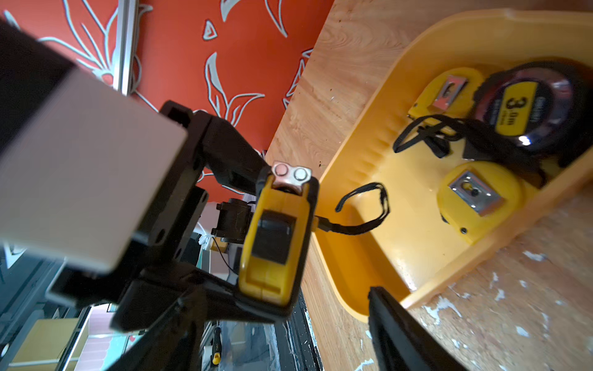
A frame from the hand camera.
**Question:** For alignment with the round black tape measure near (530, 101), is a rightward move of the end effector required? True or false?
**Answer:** true

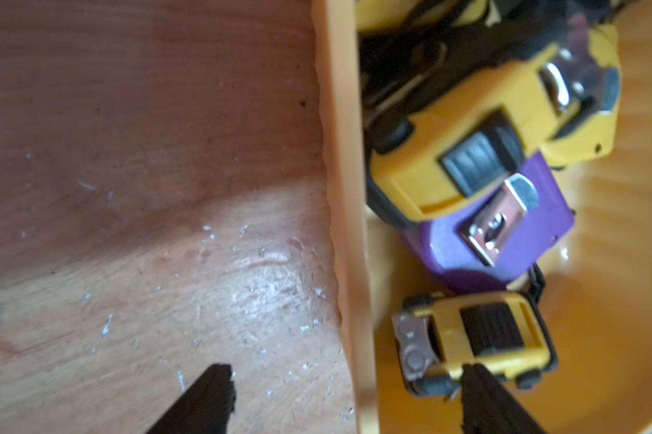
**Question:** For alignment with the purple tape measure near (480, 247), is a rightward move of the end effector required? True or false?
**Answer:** true

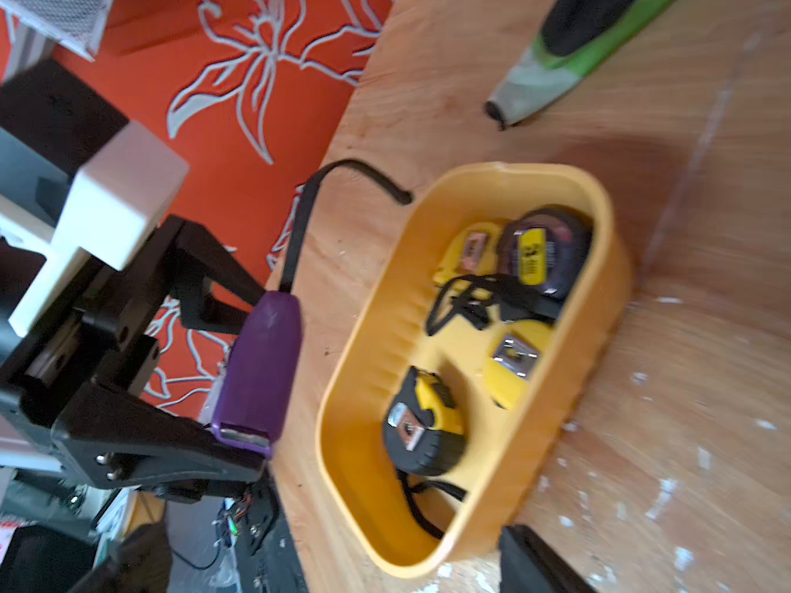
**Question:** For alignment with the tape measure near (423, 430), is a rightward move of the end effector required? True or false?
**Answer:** true

